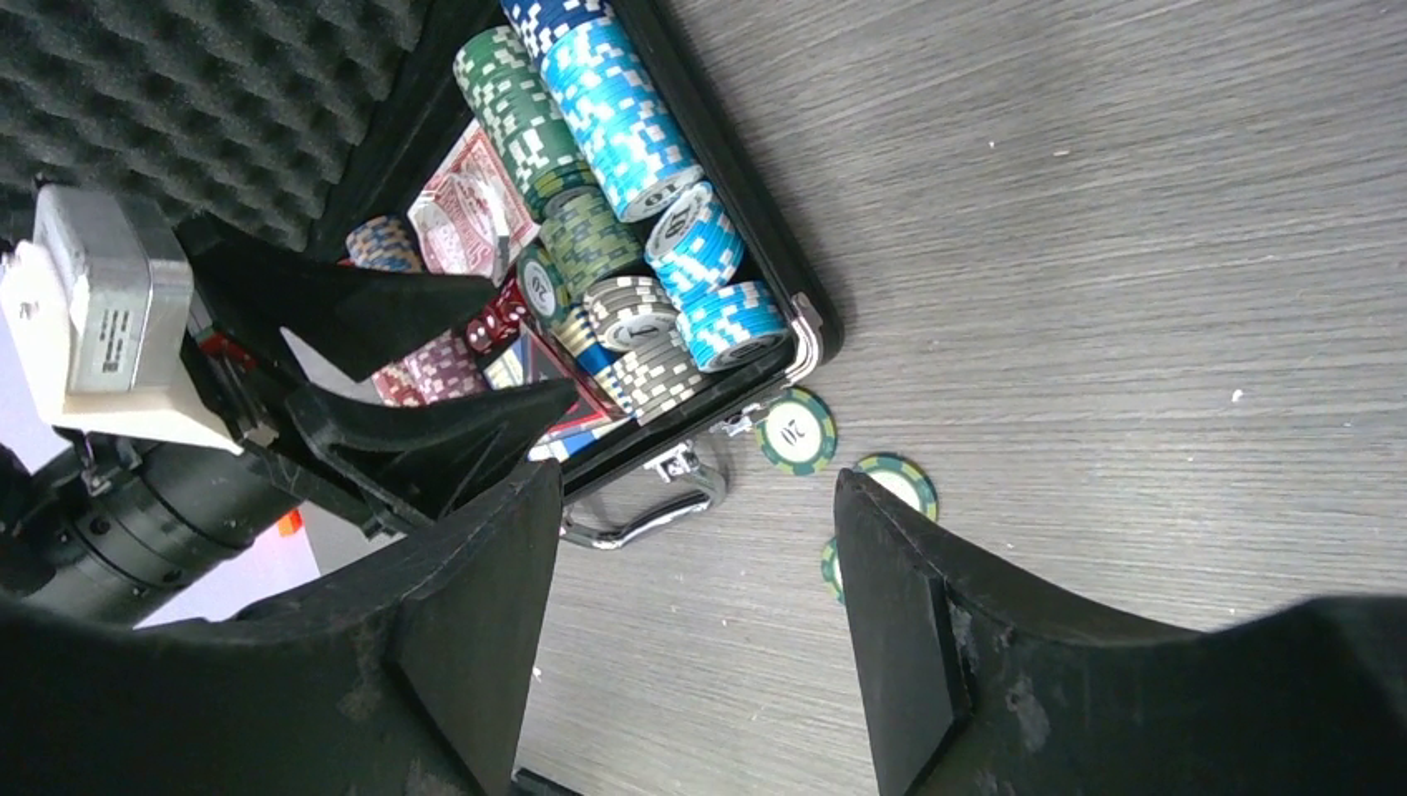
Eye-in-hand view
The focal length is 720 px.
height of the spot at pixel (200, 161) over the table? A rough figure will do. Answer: 105 millimetres.
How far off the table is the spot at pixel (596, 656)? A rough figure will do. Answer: 0 millimetres.
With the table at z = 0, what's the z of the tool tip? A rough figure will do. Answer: 151 millimetres.
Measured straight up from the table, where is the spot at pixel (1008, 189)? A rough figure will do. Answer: 0 millimetres.
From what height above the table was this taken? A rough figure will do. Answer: 258 millimetres.
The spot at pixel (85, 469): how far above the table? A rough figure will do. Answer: 207 millimetres.
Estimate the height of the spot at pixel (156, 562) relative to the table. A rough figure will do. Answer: 201 millimetres.
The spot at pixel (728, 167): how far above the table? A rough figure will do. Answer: 23 millimetres.
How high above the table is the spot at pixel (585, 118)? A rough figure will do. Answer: 48 millimetres.
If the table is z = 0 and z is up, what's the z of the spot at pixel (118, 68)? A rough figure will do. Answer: 140 millimetres.
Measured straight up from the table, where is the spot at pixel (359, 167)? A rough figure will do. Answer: 42 millimetres.
